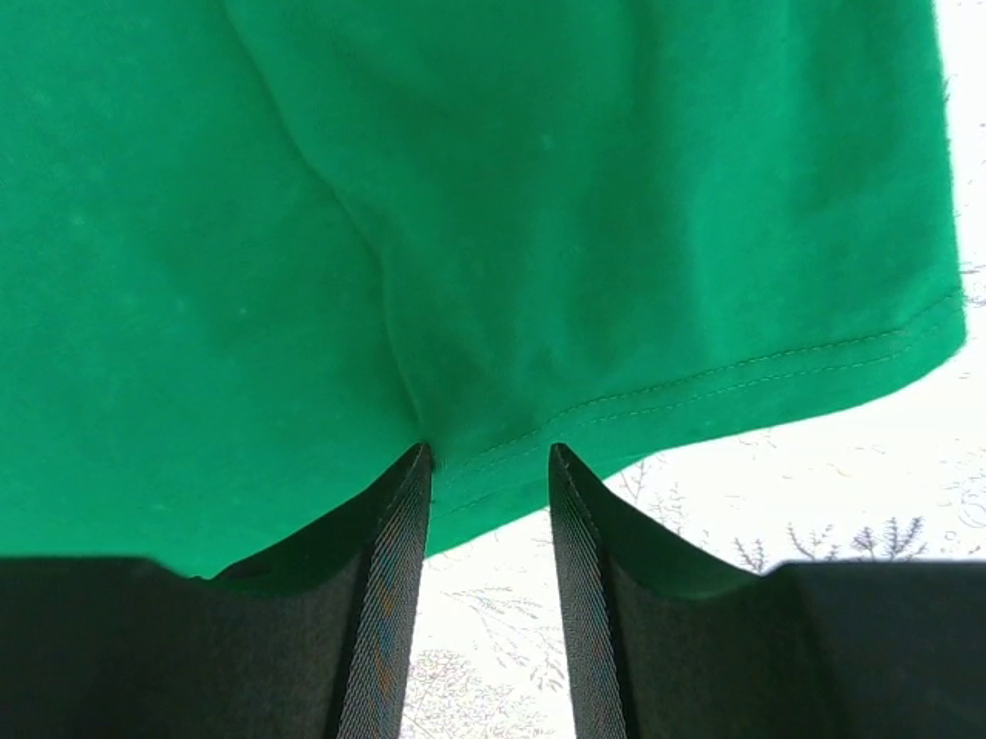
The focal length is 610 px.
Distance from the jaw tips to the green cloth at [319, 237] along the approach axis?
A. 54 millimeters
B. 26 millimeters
B
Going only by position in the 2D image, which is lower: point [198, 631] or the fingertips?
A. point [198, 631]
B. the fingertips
A
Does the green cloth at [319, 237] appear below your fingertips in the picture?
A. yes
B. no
B
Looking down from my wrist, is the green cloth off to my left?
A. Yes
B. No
A
